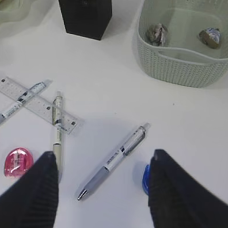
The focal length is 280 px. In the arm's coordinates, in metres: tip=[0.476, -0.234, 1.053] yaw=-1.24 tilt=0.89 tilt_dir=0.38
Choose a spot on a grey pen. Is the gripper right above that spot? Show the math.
Grey pen: pixel (114, 155)
Where the gripper would land: (113, 212)
Gap right in the picture ~ 0.005 m
Gap up in the picture ~ 0.076 m
Picture right, in the arm's axes = (cos(yaw), sin(yaw)) = (cos(-1.24), sin(-1.24)) = (0.325, -0.946)
Picture up, in the arm's axes = (-sin(yaw), cos(yaw)) = (0.946, 0.325)
Move = gap right * picture right + gap up * picture up = 0.005 * (0.325, -0.946) + 0.076 * (0.946, 0.325) = (0.074, 0.020) m
Goal = tip + move = (0.476, -0.234) + (0.074, 0.020) = (0.550, -0.214) m
Length of the move = sqrt(0.074**2 + 0.020**2) = 0.077 m
Lined up (within 0.02 m)? 0.077 >= 0.02, so no
